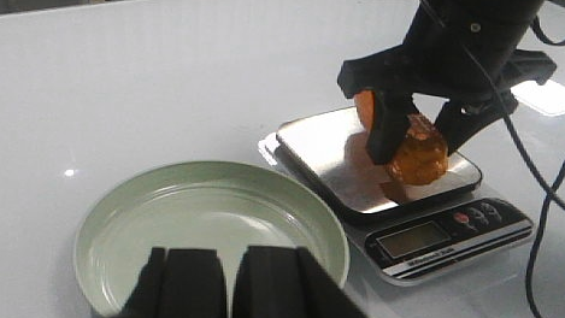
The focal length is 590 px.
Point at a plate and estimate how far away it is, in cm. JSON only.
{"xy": [223, 206], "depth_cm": 49.5}
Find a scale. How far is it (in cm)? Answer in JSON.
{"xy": [416, 230], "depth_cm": 45.4}
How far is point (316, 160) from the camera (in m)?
0.50
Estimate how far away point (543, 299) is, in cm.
43.6
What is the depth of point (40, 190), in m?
0.52
